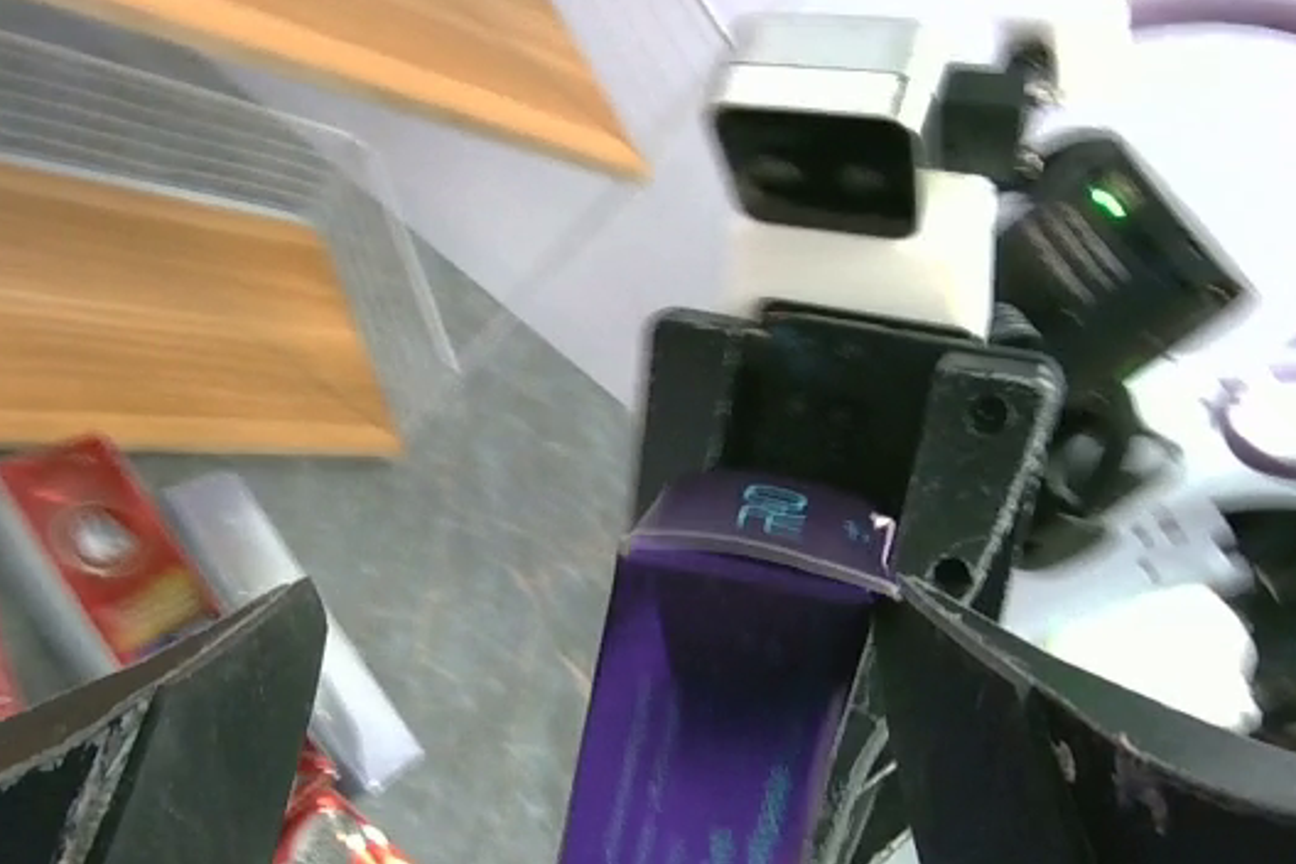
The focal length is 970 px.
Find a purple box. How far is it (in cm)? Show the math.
Pixel: (752, 575)
Edges: (581, 756), (819, 804)
Size in pixels = √((819 - 581)² + (804 - 756)²) = 243 px
Actual size ≈ 3.7 cm
Distance from the camera = focal length · actual size / size in pixels = 970 · 3.7 / 243 = 14.8 cm
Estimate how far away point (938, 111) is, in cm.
18.1
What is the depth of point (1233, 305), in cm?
24.6
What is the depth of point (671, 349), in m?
0.213
